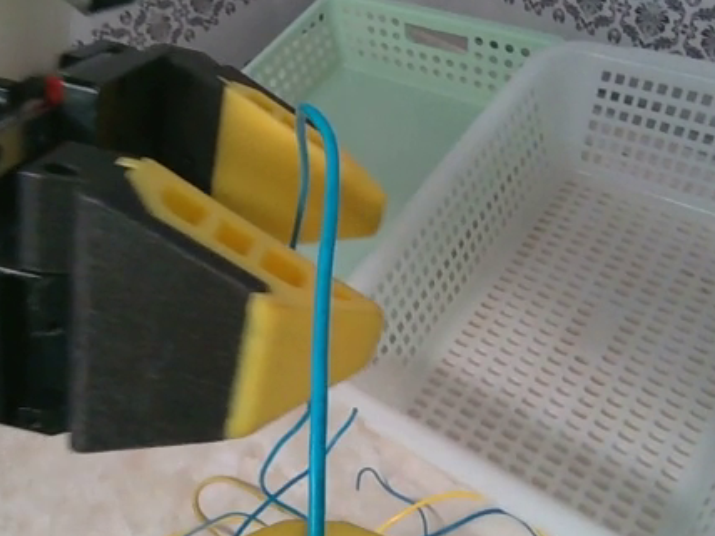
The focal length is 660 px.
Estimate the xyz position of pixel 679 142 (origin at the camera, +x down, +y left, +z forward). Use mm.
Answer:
(-93, -241, 516)

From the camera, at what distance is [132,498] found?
18.08 inches

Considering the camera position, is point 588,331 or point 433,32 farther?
point 433,32

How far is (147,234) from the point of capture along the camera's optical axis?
0.114 meters

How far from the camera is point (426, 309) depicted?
1.569 ft

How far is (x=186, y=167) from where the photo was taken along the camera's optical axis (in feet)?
0.683

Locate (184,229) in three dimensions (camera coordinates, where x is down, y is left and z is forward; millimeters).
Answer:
(-7, 32, 121)

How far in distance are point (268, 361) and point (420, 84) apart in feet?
1.954

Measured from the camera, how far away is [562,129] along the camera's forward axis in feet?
1.816

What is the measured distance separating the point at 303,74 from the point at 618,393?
430 mm

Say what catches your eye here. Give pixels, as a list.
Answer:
- blue cable (314, 403)

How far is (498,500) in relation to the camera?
32.4cm

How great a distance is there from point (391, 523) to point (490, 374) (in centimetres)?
12.7

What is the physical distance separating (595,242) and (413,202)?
6.71 inches

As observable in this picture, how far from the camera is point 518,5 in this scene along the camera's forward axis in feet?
2.243

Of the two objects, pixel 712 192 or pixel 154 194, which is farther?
pixel 712 192

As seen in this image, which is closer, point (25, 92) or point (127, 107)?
point (25, 92)

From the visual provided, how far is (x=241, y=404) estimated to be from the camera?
0.127 meters
